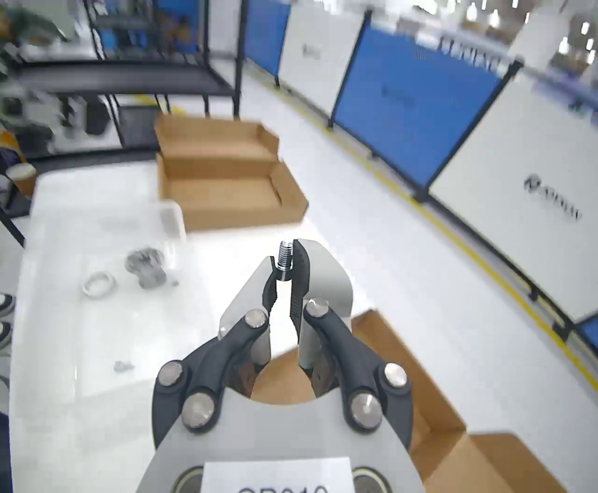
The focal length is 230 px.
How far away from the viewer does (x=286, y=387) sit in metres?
0.322

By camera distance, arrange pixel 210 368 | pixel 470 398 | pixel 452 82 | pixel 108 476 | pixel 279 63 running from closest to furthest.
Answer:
pixel 210 368 < pixel 108 476 < pixel 470 398 < pixel 452 82 < pixel 279 63

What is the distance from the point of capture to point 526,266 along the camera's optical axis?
1.452 m

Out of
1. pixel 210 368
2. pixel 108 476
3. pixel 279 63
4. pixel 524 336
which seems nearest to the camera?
pixel 210 368

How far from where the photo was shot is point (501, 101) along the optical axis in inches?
53.47

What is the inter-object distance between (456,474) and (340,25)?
3220 millimetres

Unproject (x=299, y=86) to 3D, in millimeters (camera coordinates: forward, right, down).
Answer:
(2853, 93, -2082)

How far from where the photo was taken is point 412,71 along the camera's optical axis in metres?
1.780

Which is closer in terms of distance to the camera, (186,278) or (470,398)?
(186,278)

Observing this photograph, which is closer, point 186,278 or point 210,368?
point 210,368

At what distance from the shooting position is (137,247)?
42.2 centimetres

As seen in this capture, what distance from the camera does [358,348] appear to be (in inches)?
2.85

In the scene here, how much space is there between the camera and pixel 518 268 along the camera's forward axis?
59.14 inches

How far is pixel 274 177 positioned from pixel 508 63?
6.365 ft

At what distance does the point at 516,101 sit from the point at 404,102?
82.9 centimetres

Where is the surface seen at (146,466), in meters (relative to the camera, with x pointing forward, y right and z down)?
(0.240, -0.168, 0.256)

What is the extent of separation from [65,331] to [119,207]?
0.201m

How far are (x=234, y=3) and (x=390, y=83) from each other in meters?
2.663

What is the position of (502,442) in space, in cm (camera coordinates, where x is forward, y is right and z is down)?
(22.8, 24.5, 22.8)

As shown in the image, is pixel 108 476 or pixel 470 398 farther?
pixel 470 398

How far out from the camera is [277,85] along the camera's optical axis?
126.15 inches

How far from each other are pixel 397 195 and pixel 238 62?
1680mm

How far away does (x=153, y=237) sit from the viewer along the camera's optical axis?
435 mm
